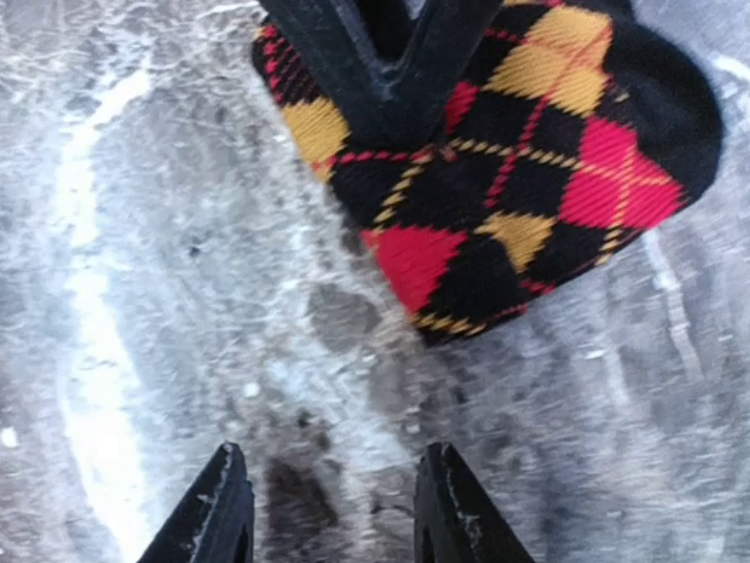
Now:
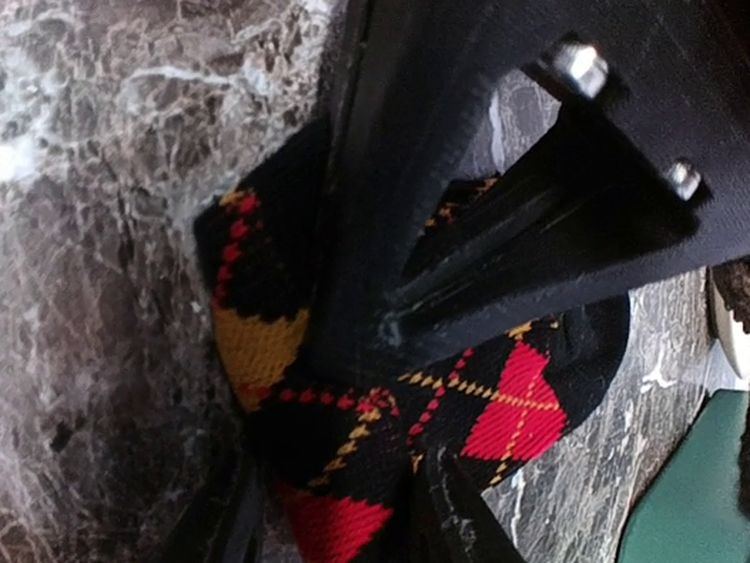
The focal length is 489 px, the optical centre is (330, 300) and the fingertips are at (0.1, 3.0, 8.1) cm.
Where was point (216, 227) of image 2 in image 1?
[256, 53]
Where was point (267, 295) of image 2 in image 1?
[303, 84]
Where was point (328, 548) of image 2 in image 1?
[405, 281]
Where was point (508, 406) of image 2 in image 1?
[601, 177]
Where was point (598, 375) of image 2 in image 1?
[704, 145]
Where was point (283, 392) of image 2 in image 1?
[343, 157]
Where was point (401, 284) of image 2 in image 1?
[381, 60]
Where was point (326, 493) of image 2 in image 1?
[392, 225]
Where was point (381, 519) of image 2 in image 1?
[453, 244]
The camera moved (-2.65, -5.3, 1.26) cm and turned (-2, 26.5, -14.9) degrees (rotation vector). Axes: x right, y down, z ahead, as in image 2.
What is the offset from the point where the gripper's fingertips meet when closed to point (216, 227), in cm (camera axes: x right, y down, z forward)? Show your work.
Match in image 1: (256, 53)
Lens distortion: too large to triangulate
Depth ≈ 6.6 cm
Right of the camera = (x - centre x) * depth / focal length = (216 - 330) * 6.6 / 489 = -1.5 cm
Down from the camera = (y - centre y) * depth / focal length = (227 - 300) * 6.6 / 489 = -1.0 cm
From the fingertips = (right, down, depth) - fingertips = (-1.5, -1.0, 6.6) - (0.1, 3.0, 8.1) = (-1.6, -4.0, -1.5) cm
Between the fingers? no
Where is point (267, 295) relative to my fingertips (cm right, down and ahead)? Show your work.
Match in image 1: (303, 84)
Lens distortion: large, but it has little effect on this depth
Corrected for the turn = (303, 84) rotated by (2, -26.5, 14.9) degrees = (124, 5)
Shift in y = 5 - 295 = -290 px
Pixels from centre = 5 - 300 = -295 px
Depth = (focal length * move down - pixels from centre * move ahead) / shift = (489 * (-5.3) - (-295) * 1.26) / (-290) = (-2591.7 - (-371.7)) / (-290) = -2220 / (-290) = 7.7 cm
Right of the camera = (x - centre x) * depth / focal length = (267 - 330) * 7.7 / 489 = -1.0 cm
Down from the camera = (y - centre y) * depth / focal length = (295 - 300) * 7.7 / 489 = -0.1 cm
From the fingertips = (right, down, depth) - fingertips = (-1.0, -0.1, 7.7) - (0.1, 3.0, 8.1) = (-1.1, -3.1, -0.4) cm
Between the fingers? no
